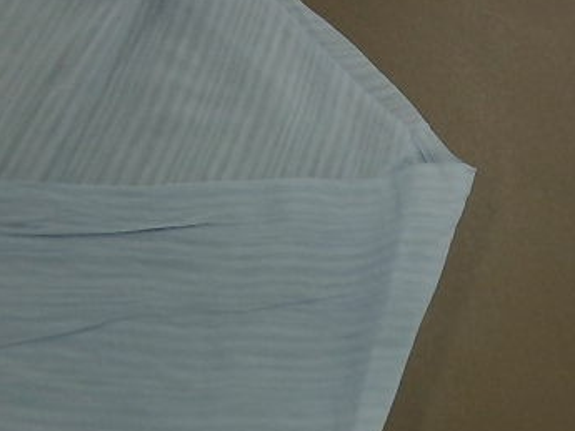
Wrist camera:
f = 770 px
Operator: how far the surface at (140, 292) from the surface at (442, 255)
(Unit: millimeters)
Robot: 115 mm
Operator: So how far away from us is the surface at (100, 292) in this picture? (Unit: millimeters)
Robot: The surface at (100, 292) sits about 281 mm away.
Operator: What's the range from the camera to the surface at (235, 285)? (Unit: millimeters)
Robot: Roughly 291 mm.
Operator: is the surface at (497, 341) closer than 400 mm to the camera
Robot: yes
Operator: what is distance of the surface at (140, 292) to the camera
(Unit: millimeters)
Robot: Close to 284 mm.
